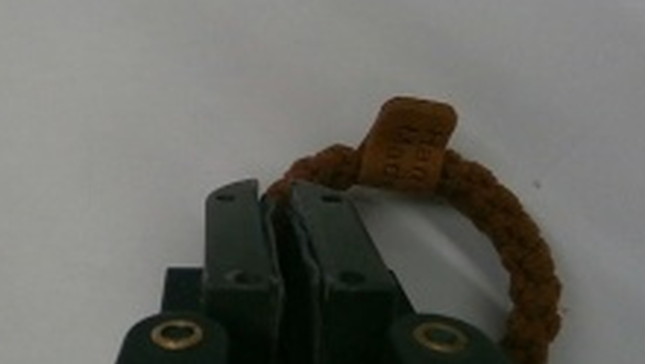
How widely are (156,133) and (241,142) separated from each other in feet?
0.06

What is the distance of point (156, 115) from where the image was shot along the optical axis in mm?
128

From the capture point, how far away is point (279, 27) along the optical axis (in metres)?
0.14

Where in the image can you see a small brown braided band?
(526, 256)

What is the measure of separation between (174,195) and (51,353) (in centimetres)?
3.8

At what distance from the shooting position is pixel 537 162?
12.7 centimetres

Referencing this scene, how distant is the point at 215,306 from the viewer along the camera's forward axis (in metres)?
0.07

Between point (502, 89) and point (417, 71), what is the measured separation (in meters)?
0.02

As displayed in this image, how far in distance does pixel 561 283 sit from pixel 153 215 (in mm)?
73

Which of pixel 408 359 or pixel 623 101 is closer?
pixel 408 359

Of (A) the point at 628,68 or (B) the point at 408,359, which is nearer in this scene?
(B) the point at 408,359

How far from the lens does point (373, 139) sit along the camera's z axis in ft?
0.31

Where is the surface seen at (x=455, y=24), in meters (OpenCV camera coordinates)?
(0.026, -0.032, 0.135)

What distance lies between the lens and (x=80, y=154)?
124 mm

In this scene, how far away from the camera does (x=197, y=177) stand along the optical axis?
0.12 m

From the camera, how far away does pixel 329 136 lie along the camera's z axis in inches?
5.04

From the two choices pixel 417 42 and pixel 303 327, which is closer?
pixel 303 327

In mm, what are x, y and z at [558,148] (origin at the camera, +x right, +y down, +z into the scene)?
(43, -6, 128)
